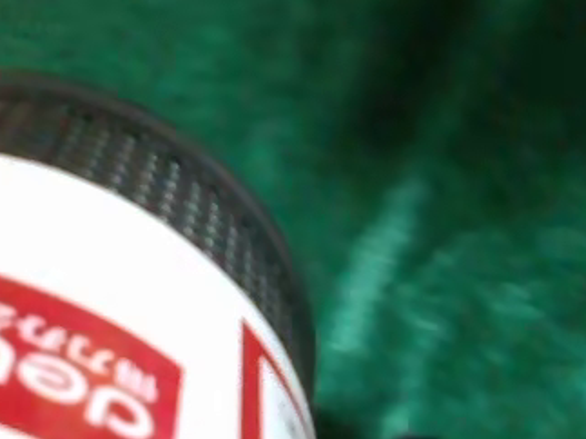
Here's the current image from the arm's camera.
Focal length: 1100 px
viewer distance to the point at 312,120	31.6 centimeters.
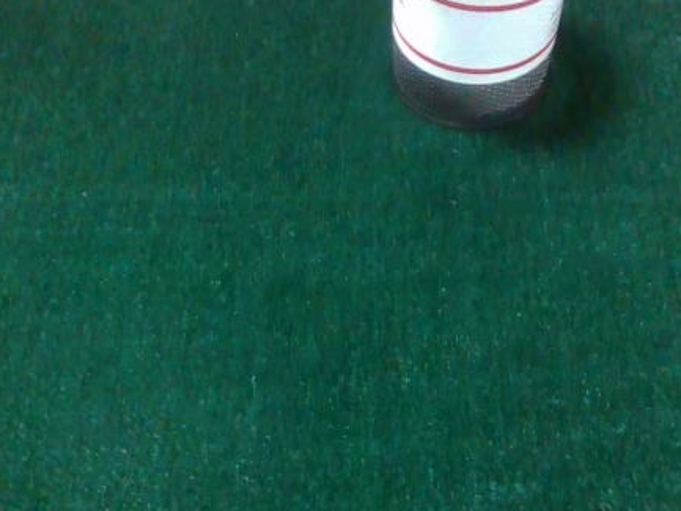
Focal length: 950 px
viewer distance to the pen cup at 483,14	42.3 centimeters.
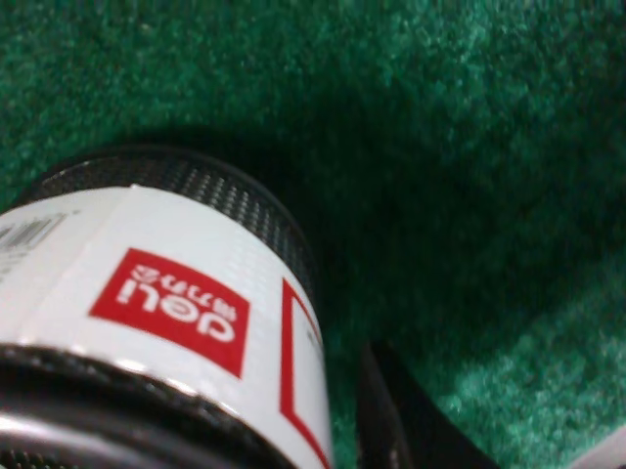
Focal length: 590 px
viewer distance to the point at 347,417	18.3 centimeters.
